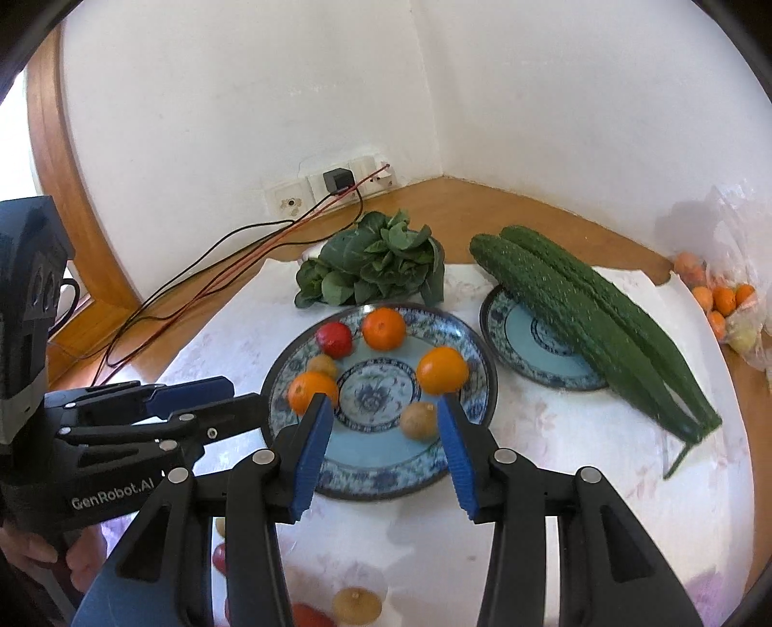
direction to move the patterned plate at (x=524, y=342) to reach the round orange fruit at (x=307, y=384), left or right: left
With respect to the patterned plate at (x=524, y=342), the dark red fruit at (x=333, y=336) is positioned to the left in the frame.
